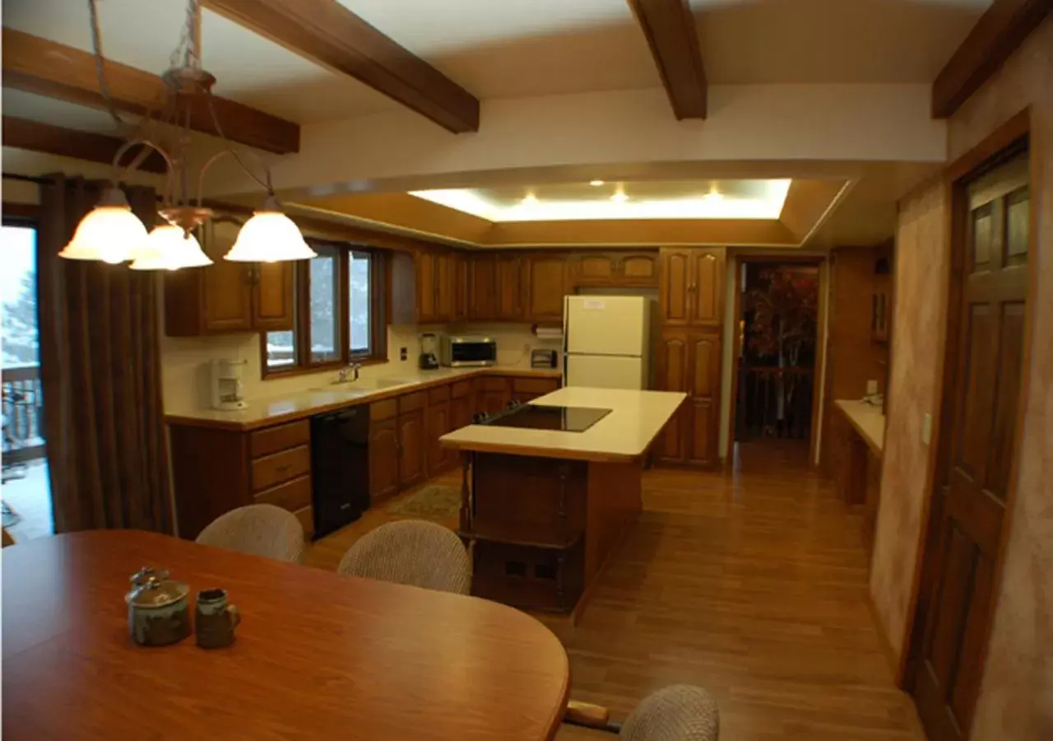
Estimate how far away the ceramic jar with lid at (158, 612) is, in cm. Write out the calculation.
Endpoints: (154, 568), (154, 646)
Real size ≈ 18.1 cm
Apparent size = 646 − 568 = 78 px
Focal length ≈ 710 px
Depth = focal length × real size / apparent size = 710 × 18.1 / 78 = 164.8 cm
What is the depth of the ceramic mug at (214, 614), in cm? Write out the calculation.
Endpoints: (215, 587), (215, 649)
Real size ≈ 14.1 cm
Apparent size = 649 − 587 = 62 px
Depth = focal length × real size / apparent size = 710 × 14.1 / 62 = 161.5 cm
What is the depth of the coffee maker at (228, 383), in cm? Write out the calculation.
Endpoints: (227, 358), (227, 410)
Real size ≈ 30.6 cm
Apparent size = 410 − 358 = 52 px
Depth = focal length × real size / apparent size = 710 × 30.6 / 52 = 417.8 cm
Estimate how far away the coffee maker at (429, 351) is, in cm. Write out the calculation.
Endpoints: (427, 332), (429, 369)
Real size ≈ 35.2 cm
Apparent size = √((429 − 427)² + (369 − 332)²) = 37 px
Depth = focal length × real size / apparent size = 710 × 35.2 / 37 = 675.5 cm
